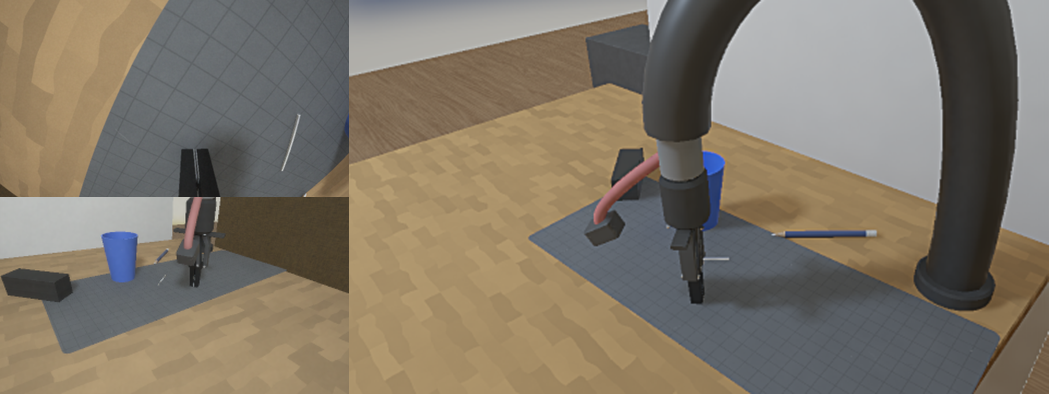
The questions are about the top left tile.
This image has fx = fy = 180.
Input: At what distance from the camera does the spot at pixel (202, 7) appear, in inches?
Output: 3.3 inches.
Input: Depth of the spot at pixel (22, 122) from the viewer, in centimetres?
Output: 12.2 centimetres.
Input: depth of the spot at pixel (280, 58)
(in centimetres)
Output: 9.4 centimetres.
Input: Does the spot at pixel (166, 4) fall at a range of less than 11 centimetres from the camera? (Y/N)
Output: Y.
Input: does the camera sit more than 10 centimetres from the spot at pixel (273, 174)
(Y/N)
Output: Y.
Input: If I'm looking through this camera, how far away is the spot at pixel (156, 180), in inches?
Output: 5.7 inches.
